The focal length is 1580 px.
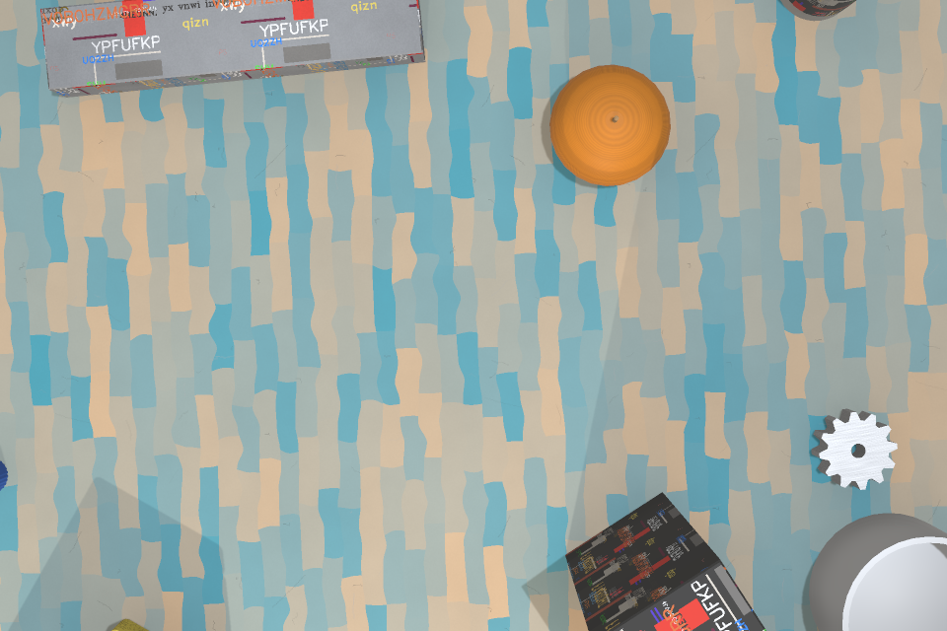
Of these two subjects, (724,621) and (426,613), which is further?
(426,613)

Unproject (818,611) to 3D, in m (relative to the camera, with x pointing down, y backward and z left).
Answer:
(0.156, -0.829, -0.181)

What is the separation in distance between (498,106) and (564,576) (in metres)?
0.255

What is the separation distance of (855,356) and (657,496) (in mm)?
130

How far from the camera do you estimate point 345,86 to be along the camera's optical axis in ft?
2.770

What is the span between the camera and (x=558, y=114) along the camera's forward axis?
2.630 ft

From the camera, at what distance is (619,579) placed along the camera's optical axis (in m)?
0.720

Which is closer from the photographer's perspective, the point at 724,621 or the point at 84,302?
the point at 724,621

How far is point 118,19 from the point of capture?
0.807 m

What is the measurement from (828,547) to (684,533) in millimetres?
149

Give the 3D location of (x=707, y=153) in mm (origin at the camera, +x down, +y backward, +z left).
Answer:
(-87, -844, -125)

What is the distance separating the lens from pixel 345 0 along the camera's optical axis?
807 millimetres

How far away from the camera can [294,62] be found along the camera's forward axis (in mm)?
807

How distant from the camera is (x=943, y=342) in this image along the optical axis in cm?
84.6

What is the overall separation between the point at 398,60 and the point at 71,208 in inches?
7.59

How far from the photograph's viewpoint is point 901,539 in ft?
2.541

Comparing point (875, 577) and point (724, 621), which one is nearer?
point (724, 621)
